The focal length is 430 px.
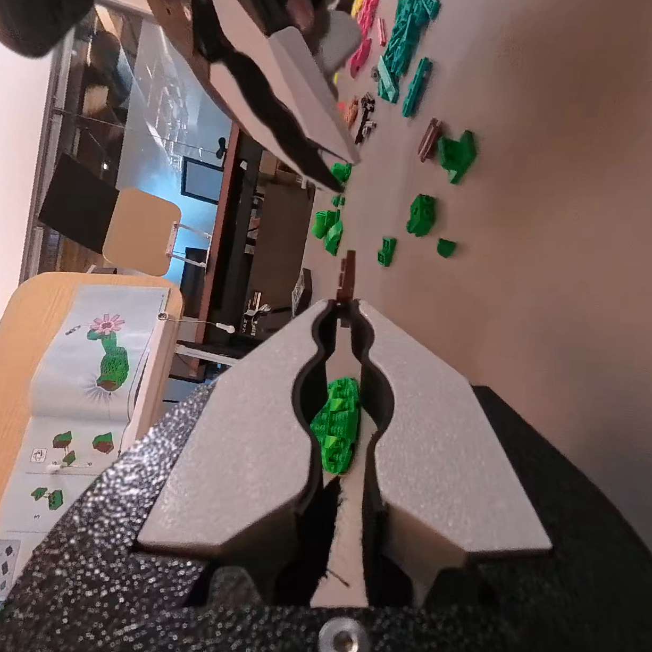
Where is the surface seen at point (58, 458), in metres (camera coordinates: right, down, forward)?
(-0.307, 0.154, 0.499)

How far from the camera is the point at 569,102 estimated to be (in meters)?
0.131

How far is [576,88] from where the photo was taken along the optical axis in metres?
0.129

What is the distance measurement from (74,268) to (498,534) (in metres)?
4.595

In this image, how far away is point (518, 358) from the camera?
0.129 metres

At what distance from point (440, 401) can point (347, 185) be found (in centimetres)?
35.4

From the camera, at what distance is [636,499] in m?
0.085

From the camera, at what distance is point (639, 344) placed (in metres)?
0.092

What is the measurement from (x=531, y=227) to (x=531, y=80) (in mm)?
58

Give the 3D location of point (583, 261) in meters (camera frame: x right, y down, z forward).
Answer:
(0.069, -0.017, 0.112)

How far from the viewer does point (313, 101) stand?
0.683ft

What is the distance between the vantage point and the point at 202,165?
8.363ft

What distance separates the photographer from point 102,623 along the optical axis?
0.054m

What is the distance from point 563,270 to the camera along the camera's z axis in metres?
0.119

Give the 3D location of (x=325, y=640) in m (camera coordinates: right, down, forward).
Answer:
(0.000, 0.038, 0.049)
